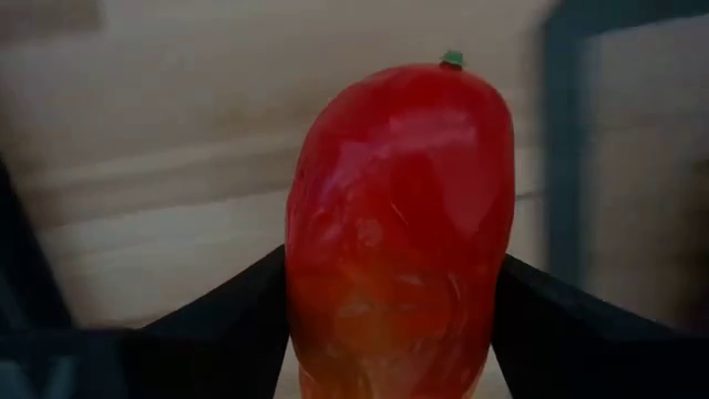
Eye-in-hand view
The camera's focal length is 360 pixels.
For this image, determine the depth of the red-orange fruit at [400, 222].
3 in.
